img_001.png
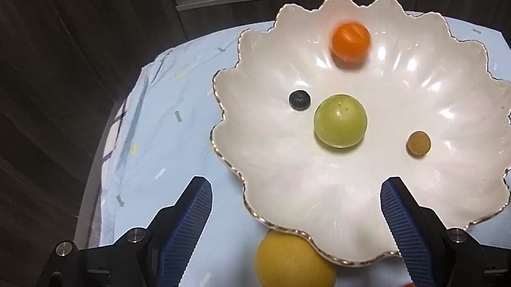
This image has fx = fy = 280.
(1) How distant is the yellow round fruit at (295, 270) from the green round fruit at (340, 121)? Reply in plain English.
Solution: The Euclidean distance from the green round fruit at (340, 121) to the yellow round fruit at (295, 270) measures 12.4 centimeters.
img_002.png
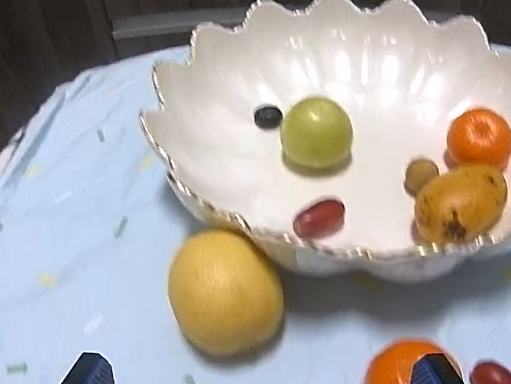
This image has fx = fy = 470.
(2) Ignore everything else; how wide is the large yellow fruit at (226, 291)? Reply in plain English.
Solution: To grasp the large yellow fruit at (226, 291), the gripper must open about 5.2 centimeters.
